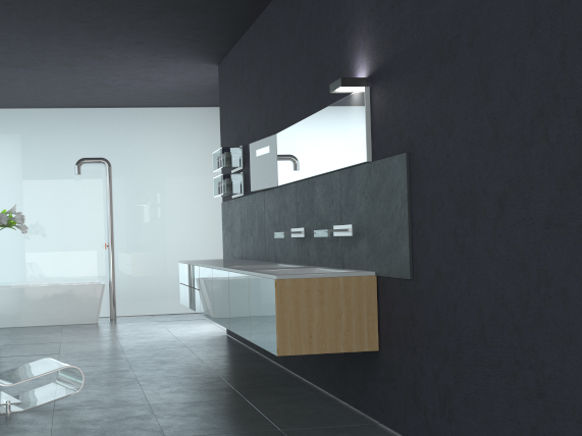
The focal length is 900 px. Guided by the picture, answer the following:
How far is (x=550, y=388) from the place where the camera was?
418 centimetres

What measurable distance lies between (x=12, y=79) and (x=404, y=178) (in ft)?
29.2

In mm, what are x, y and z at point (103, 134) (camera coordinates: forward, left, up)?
(16083, 3370, 1494)

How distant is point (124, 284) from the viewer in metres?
16.1

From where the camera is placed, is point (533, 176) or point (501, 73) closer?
point (533, 176)

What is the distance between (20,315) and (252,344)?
537cm

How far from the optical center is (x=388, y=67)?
20.1 ft

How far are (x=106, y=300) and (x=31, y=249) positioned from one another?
162 cm

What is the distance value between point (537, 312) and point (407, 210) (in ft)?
5.39

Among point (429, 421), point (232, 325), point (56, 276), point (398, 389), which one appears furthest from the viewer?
point (56, 276)

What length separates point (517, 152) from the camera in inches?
175

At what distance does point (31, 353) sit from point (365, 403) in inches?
221

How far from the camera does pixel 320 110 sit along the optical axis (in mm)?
7596

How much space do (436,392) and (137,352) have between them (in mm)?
6024

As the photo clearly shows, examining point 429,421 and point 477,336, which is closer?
point 477,336

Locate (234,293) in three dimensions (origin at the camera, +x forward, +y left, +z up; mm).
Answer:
(7754, 484, -654)

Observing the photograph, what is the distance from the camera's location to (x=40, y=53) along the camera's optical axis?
37.3 ft

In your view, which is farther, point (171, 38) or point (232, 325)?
point (171, 38)

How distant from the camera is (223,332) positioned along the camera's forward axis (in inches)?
508

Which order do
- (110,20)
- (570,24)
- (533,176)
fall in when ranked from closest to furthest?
(570,24)
(533,176)
(110,20)

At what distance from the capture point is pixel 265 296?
6546 millimetres

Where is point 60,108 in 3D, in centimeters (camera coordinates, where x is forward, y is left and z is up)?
(1591, 411, 196)

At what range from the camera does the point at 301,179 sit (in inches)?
326
